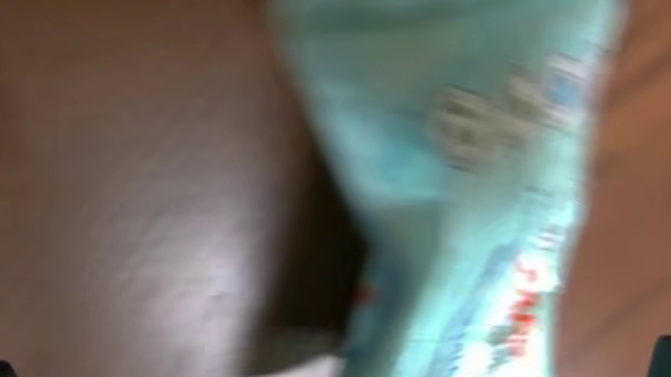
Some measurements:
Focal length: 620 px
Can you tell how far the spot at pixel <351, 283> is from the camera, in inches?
6.7 inches
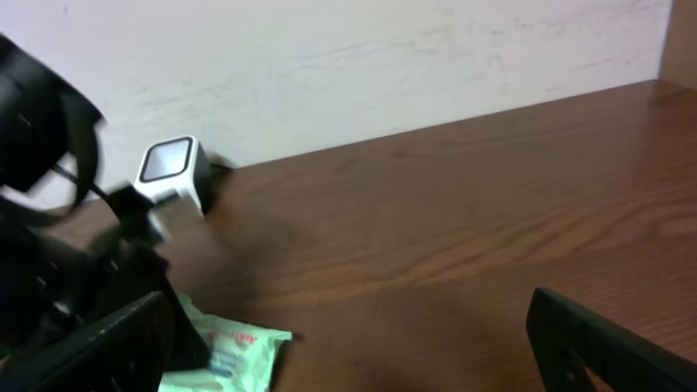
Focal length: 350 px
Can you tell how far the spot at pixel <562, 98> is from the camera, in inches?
23.9 inches
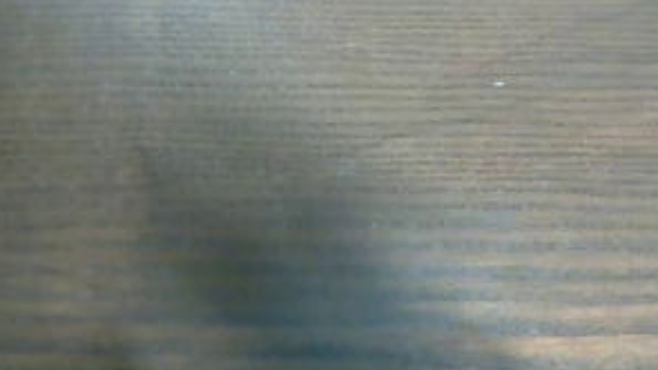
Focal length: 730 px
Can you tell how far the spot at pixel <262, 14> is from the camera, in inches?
9.4 inches
